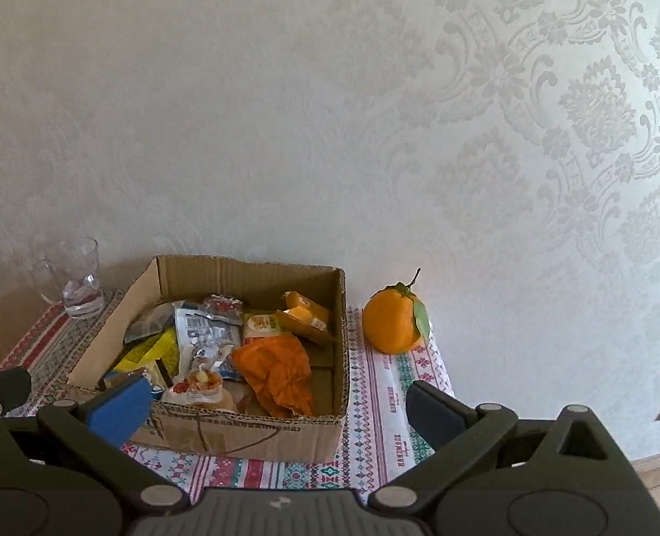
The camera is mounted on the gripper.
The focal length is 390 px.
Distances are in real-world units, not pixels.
Between the spot at pixel (200, 125) and the spot at pixel (484, 484), the distance is 484mm.
The distance from the camera to the spot at pixel (230, 471) is 316mm.
As the crow flies, the spot at pixel (230, 471) to the spot at pixel (214, 358) is 122mm.
